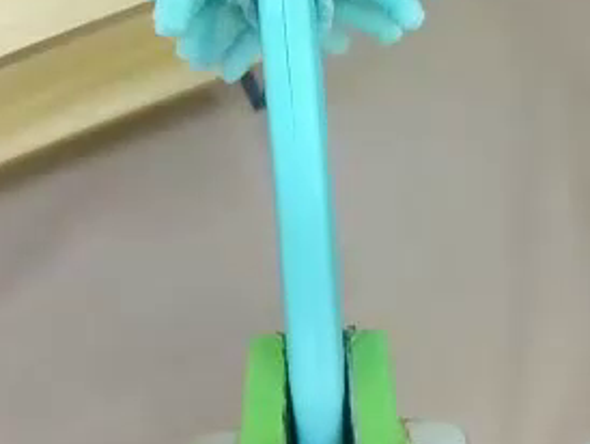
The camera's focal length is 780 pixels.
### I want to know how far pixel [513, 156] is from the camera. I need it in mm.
Approximately 693 millimetres.

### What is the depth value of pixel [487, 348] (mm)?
Roughly 674 millimetres.

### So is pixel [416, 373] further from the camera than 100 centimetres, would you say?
no

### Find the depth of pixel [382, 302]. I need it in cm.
Around 66.3 centimetres.

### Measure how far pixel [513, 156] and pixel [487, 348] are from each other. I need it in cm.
About 17.4 centimetres apart.

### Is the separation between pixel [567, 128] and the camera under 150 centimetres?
yes

